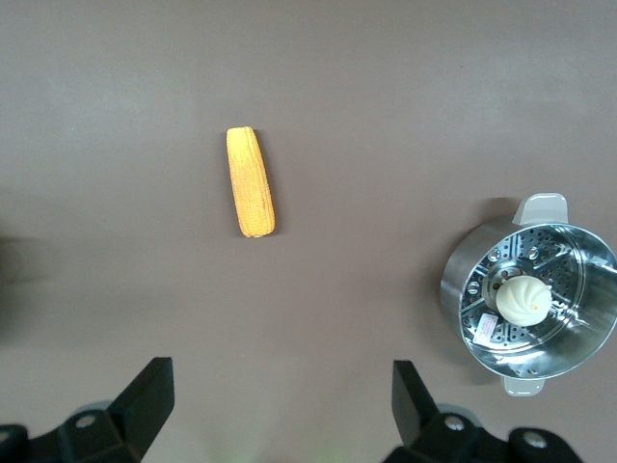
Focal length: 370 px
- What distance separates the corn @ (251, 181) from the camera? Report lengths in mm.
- 507 mm
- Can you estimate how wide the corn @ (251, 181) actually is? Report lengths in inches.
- 2.0 in
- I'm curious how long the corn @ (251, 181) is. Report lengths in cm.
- 15.1 cm
